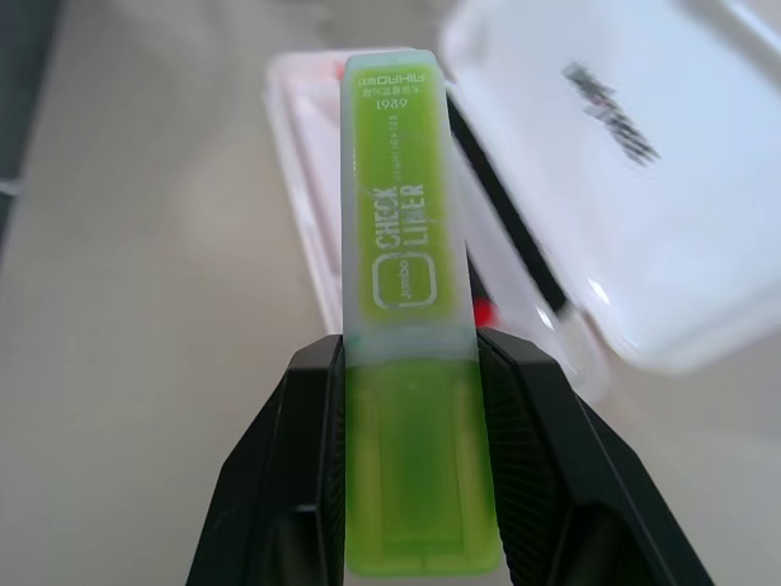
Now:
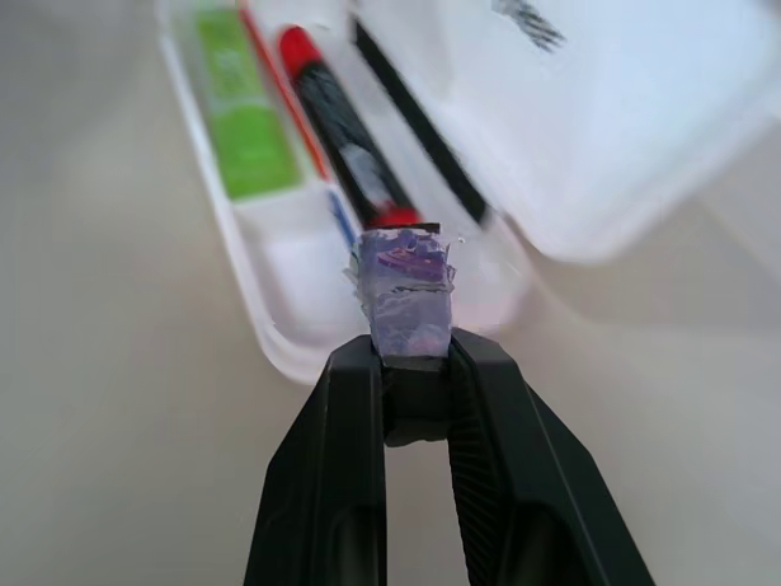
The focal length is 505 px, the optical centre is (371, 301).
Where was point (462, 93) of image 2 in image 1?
[550, 189]
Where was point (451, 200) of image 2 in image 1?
[531, 288]
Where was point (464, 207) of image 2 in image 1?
[543, 297]
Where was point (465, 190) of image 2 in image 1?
[546, 282]
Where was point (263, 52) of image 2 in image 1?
hidden
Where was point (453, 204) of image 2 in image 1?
[533, 292]
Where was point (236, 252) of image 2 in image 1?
[334, 324]
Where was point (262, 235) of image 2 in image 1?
hidden
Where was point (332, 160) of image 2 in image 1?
hidden
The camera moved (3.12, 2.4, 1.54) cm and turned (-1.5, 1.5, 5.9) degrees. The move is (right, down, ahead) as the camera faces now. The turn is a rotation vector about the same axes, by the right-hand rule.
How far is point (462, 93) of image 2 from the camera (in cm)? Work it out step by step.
In image 1: (550, 189)
Lens distortion: small
Corrected for the turn = (550, 189) rotated by (1.5, -1.5, -5.9) degrees = (523, 159)
Shift in y = 159 - 93 = 66 px
Pixels from centre = 159 - 301 = -142 px
Depth = (focal length * move down - pixels from centre * move ahead) / shift = (505 * 2.4 - (-142) * 1.54) / 66 = (1212 - (-218.68)) / 66 = 1430.68 / 66 = 21.7 cm
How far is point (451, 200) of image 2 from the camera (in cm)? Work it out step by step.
In image 1: (531, 288)
Lens distortion: small
Corrected for the turn = (531, 288) rotated by (1.5, -1.5, -5.9) degrees = (514, 259)
Shift in x = 514 - 451 = 63 px
Pixels from centre = 514 - 371 = 143 px
Depth = (focal length * move right - pixels from centre * move ahead) / shift = (505 * 3.12 - 143 * 1.54) / 63 = (1575.6 - 220.22) / 63 = 1355.38 / 63 = 21.5 cm
